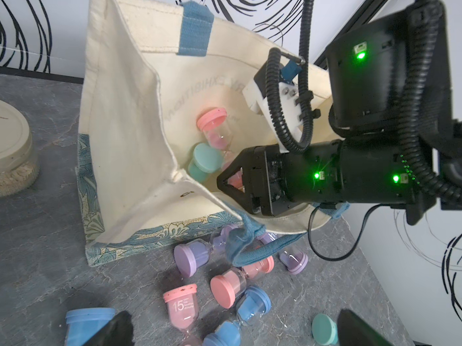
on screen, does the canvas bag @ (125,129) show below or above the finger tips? above
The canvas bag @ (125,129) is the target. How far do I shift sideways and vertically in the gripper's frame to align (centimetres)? 8.1 centimetres to the left and 5.2 centimetres up
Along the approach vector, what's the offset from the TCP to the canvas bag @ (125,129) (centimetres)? around 10.5 centimetres
